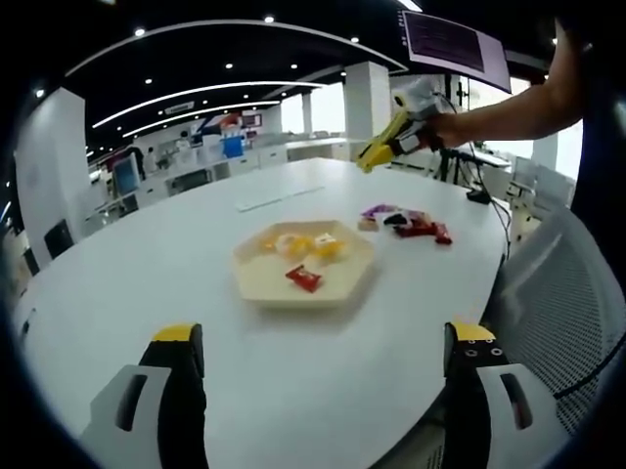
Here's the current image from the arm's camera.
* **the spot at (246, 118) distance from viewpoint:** 176.3 inches.
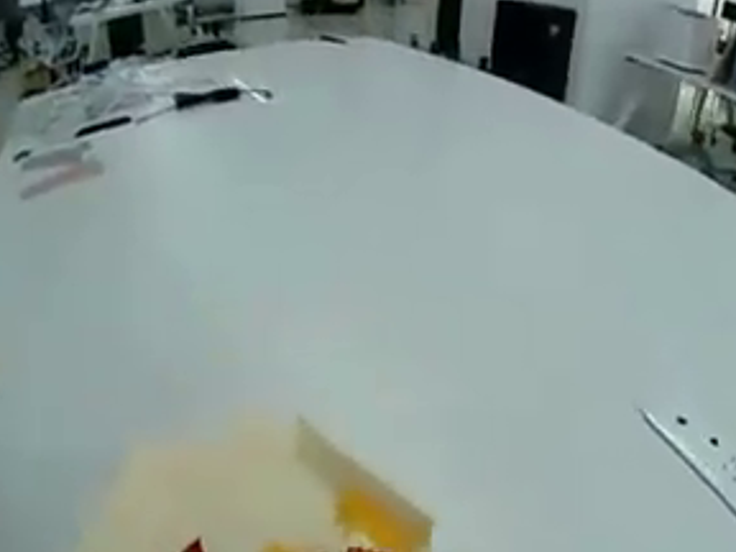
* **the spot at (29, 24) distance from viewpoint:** 203.6 inches.
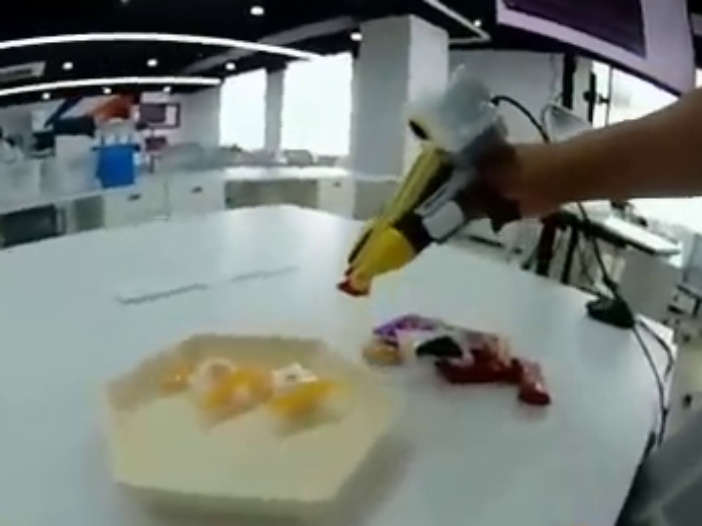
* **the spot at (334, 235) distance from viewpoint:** 39.4 inches.
